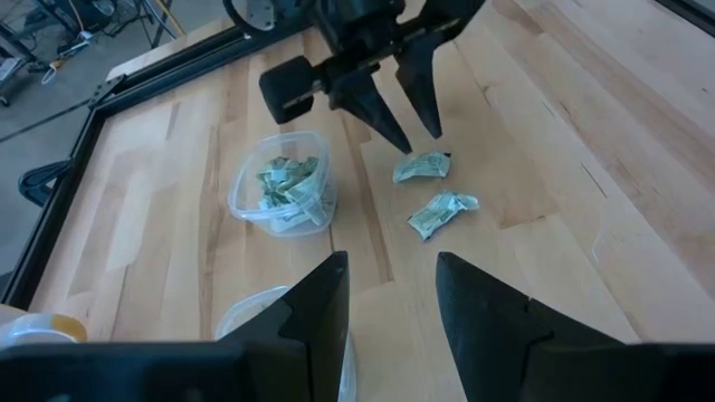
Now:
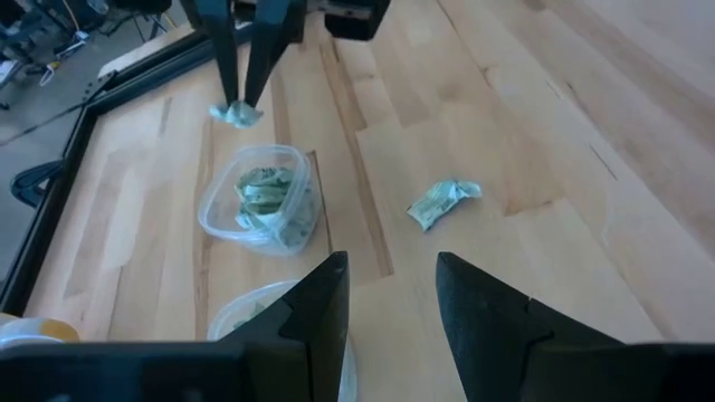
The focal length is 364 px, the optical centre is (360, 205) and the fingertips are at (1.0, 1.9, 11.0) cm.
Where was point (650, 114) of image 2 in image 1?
[640, 138]
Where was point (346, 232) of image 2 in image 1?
[350, 240]
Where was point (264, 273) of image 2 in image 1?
[268, 275]
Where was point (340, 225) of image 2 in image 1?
[342, 232]
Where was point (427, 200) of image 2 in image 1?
[427, 211]
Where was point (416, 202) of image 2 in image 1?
[416, 213]
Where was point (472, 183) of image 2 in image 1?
[470, 197]
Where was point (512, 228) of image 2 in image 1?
[507, 240]
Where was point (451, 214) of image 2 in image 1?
[450, 225]
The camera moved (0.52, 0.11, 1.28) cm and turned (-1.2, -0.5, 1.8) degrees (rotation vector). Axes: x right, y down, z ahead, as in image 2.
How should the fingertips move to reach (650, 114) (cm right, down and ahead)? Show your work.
In image 1: (640, 138)
Lens distortion: small
Corrected for the turn = (640, 138) rotated by (1.2, 0.5, -1.8) degrees = (644, 121)
Shift in y = 121 − 114 = 7 px, too small to triangulate
Depth by eye ≈ 25.2 cm
Right of the camera ≈ 20.4 cm
Down from the camera ≈ -6.4 cm
From the fingertips = (right, down, depth) − fingertips = (20.4, -6.4, 25.2) − (1.0, 1.9, 11.0) = (19.4, -8.3, 14.2) cm
If I closed now, would that point be between the fingertips? no
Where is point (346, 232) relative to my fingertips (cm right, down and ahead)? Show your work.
In image 1: (350, 240)
Lens distortion: small
Corrected for the turn = (350, 240) rotated by (1.2, 0.5, -1.8) degrees = (354, 233)
Shift in x = 354 − 346 = 8 px, too small to triangulate
Depth by eye ≈ 28.6 cm
Right of the camera = (x − centre x) × depth ÷ focal length = (346 − 360) × 28.6 ÷ 364 = -1.1 cm
Down from the camera = (y − centre y) × depth ÷ focal length = (232 − 205) × 28.6 ÷ 364 = 2.1 cm
From the fingertips = (right, down, depth) − fingertips = (-1.1, 2.1, 28.6) − (1.0, 1.9, 11.0) = (-2.1, 0.2, 17.6) cm
If I closed now, would that point be between the fingertips? no
